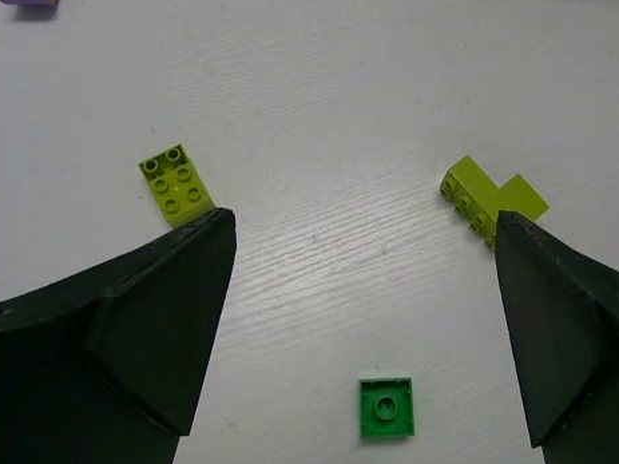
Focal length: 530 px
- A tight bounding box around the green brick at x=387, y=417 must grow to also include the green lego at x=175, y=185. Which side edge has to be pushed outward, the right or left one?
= left
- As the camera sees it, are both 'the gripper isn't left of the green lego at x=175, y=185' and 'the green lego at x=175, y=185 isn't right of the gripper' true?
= yes
